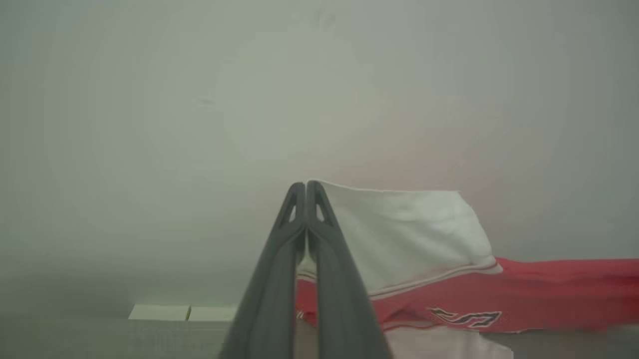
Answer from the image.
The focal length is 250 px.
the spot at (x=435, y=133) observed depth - 30cm.
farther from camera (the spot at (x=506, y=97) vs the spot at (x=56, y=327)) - The spot at (x=506, y=97).
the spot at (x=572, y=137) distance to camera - 31cm.
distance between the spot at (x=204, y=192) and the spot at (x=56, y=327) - 18cm.
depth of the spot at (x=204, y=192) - 32cm.
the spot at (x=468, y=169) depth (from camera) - 32cm.
